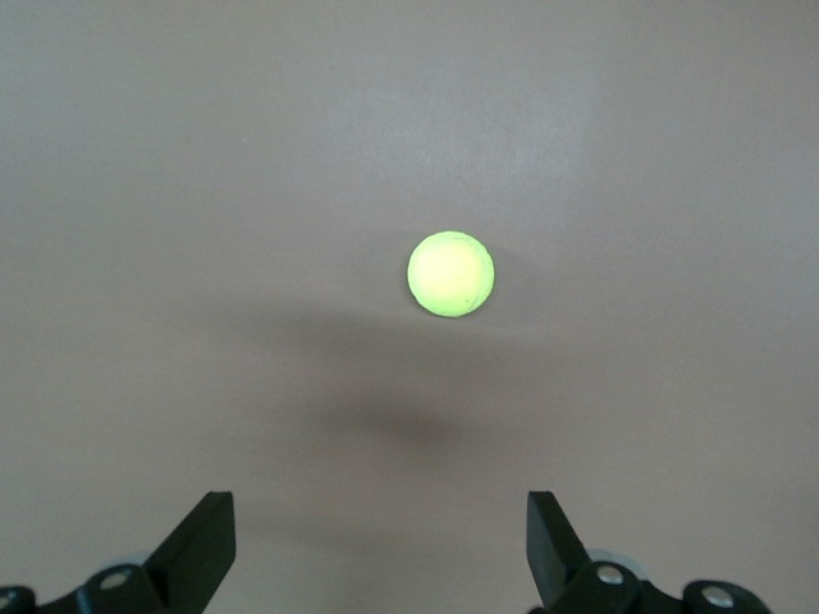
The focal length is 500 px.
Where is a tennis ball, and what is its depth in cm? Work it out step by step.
Position in the image: (451, 271)
Opposite edges: (407, 274), (493, 274)
Size in pixels = 493 − 407 = 86 px
True size ≈ 6.6 cm
Depth = focal length × true size / size in pixels = 500 × 6.6 / 86 = 38.4 cm
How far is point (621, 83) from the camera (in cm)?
38.5
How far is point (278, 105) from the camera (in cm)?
39.7
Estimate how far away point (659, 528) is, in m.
0.449
